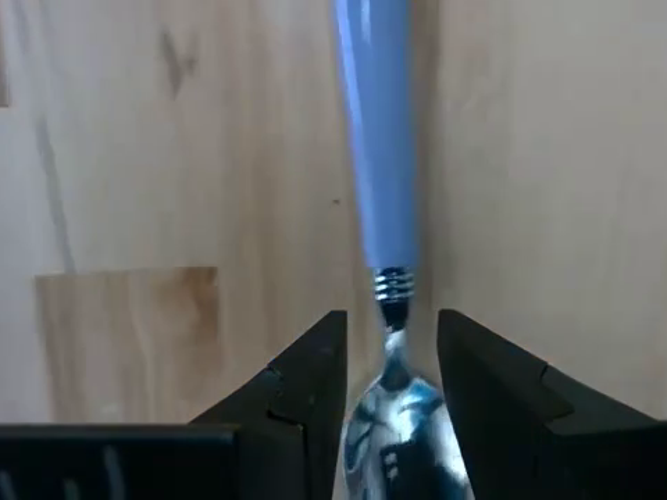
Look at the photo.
In camera coordinates, the spot at [375, 182] has a depth of 10.9 centimeters.
The depth of the lavender-handled spoon near [381, 209] is 11.0 centimeters.
Judging by eye, the spot at [50, 409] is 11.7 centimeters from the camera.
